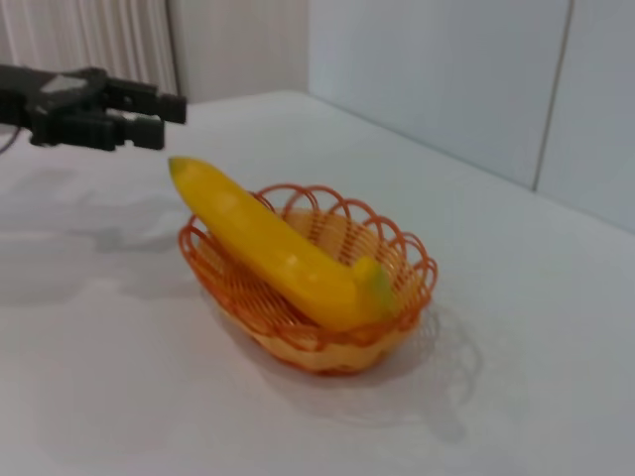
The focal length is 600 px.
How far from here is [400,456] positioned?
27.1 centimetres

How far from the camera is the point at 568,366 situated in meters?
0.324

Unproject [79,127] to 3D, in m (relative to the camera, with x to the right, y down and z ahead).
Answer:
(-0.138, -0.063, 0.342)

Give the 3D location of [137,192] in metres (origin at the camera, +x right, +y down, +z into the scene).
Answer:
(-0.166, -0.041, 0.536)

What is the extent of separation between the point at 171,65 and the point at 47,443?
1.406m

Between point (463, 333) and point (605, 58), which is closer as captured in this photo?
point (463, 333)

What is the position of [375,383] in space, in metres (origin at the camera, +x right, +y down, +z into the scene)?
(0.027, 0.075, 0.314)

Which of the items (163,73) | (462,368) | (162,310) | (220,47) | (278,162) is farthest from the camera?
(163,73)

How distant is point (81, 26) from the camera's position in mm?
1406

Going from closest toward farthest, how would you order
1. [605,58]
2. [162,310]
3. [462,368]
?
[462,368]
[162,310]
[605,58]

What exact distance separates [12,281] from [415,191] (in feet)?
1.059

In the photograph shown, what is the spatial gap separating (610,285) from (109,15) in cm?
135.5

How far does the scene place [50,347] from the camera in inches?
13.55

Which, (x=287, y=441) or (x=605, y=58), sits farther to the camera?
(x=605, y=58)

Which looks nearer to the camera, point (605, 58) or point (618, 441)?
point (618, 441)

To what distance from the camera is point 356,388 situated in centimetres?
31.0

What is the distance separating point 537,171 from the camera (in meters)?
0.521

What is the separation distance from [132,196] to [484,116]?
32.6 cm

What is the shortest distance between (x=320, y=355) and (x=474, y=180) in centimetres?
31.2

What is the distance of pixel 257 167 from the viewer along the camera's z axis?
0.589 m

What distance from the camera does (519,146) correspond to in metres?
0.531

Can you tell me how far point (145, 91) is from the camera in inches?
15.39

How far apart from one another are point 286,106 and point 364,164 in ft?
0.743
